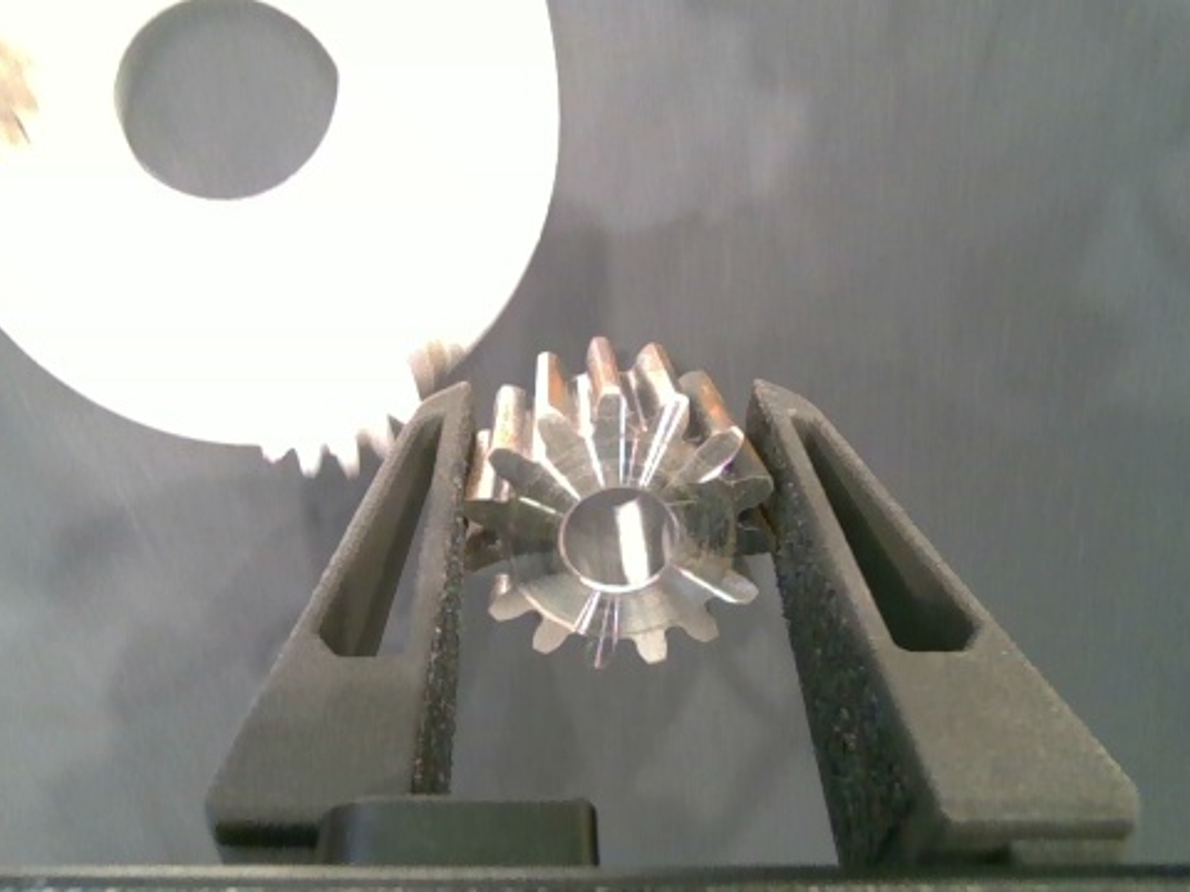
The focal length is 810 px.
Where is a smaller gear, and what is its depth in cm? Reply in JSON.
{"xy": [618, 474], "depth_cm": 10.2}
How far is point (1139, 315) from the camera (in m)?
0.188
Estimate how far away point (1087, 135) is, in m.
0.179
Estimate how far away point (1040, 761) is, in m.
0.065
